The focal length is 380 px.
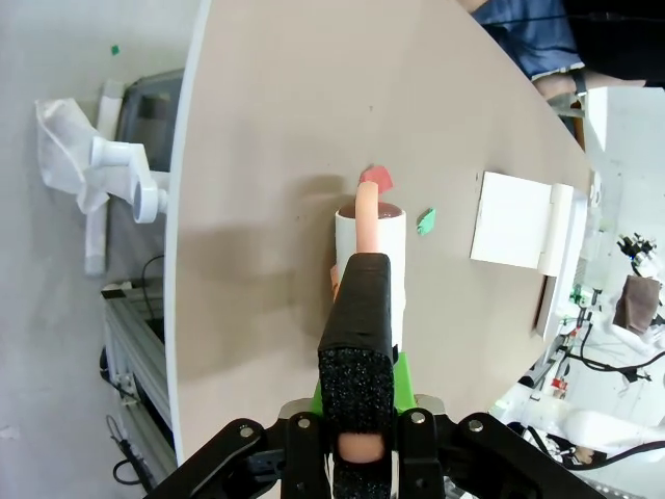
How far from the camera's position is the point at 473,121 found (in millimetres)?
365

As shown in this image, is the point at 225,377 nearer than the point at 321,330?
Yes

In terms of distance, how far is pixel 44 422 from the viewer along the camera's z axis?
794 mm

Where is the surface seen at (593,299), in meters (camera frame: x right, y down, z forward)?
(1.920, 0.328, 2.301)

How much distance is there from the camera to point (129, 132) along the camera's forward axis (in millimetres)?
787

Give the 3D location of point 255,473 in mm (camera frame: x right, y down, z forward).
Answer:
(-21, 60, 90)

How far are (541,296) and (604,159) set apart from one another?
3.178 m

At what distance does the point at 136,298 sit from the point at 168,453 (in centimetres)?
42.0

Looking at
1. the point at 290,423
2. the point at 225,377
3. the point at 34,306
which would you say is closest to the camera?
the point at 290,423

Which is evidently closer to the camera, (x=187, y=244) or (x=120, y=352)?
(x=187, y=244)

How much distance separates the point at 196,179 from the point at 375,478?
0.158 metres

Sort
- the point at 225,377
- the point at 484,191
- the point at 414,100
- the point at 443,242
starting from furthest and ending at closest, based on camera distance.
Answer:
the point at 484,191
the point at 443,242
the point at 414,100
the point at 225,377

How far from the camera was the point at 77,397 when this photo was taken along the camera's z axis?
86.9 cm

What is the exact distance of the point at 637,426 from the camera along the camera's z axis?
2.397 feet

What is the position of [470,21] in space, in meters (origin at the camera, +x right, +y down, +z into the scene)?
(0.146, -0.246, 0.328)

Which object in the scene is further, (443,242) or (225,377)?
(443,242)

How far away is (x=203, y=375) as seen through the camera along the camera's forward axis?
20.9 centimetres

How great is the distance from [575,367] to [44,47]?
4.231 m

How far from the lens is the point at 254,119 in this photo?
19.6 centimetres

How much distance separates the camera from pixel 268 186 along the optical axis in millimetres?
213

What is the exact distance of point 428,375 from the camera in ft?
1.369

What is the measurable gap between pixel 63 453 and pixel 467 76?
1.350 m
